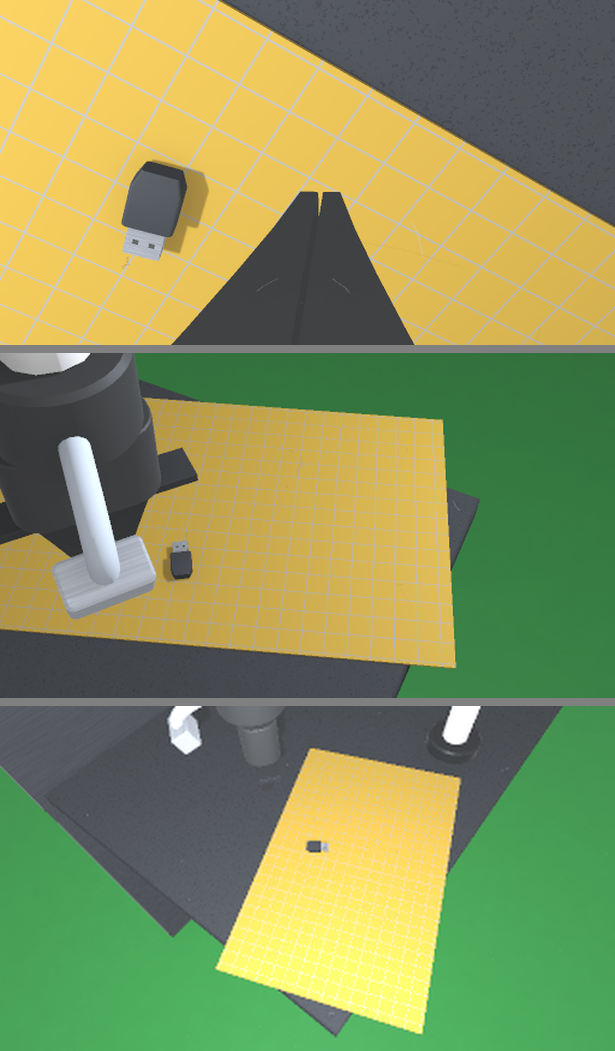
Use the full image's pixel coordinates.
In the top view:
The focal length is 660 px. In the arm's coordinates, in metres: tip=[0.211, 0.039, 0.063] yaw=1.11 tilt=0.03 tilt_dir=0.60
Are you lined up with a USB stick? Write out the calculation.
USB stick: at (152, 209)
Spot straight below the gripper: (336, 49)
Offset right in the image ≈ -0.058 m
Offset up in the image ≈ -0.050 m
Image right, in the arm's axes = (cos(yaw), sin(yaw)) = (cos(1.11), sin(1.11)) = (0.445, 0.896)
Image up, in the arm's axes = (-sin(yaw), cos(yaw)) = (-0.896, 0.445)
Move = offset right · image right + offset up · image up = -0.058 · (0.445, 0.896) + (-0.050) · (-0.896, 0.445) = (0.019, -0.074) m
New position = tip + move = (0.211, 0.039) + (0.019, -0.074) = (0.230, -0.035) m
Distance to move = √(0.019² + (-0.074)²) = 0.076 m
Lined up (within 0.02 m)? 0.076 ≥ 0.02, so no
